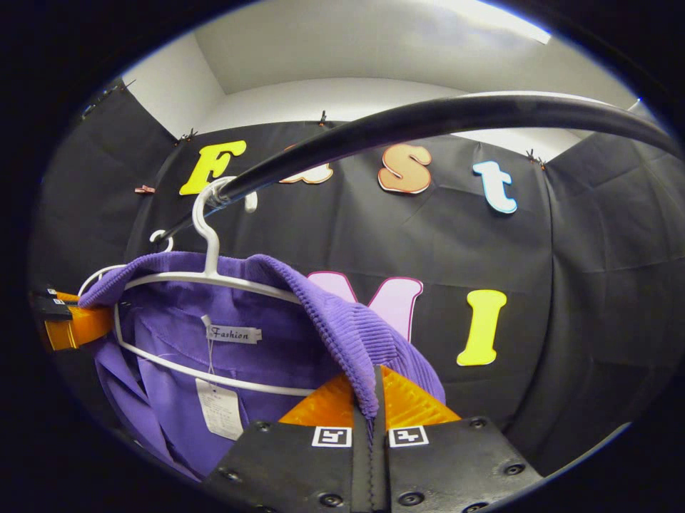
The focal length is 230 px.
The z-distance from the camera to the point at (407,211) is 71.3cm.
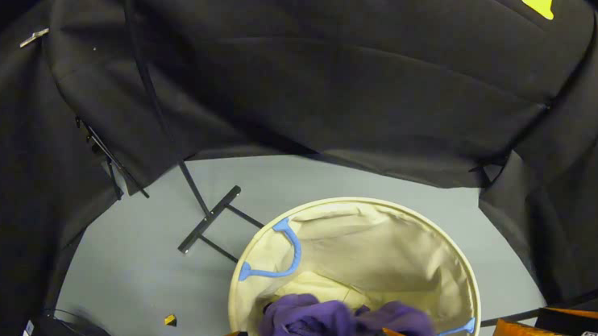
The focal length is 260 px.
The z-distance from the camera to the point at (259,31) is 57.4cm.
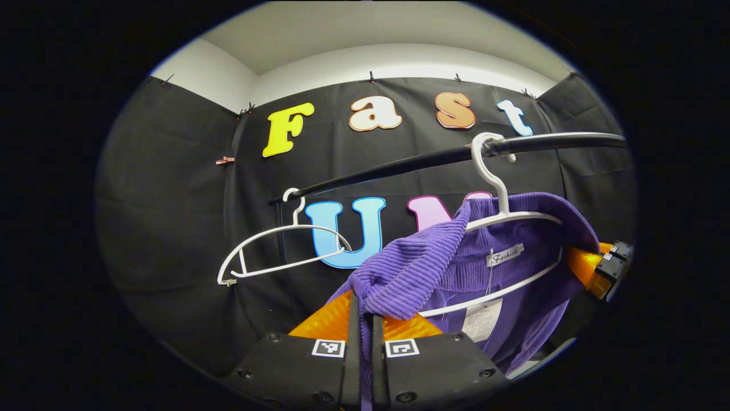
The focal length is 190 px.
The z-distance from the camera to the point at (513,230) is 15.8cm.
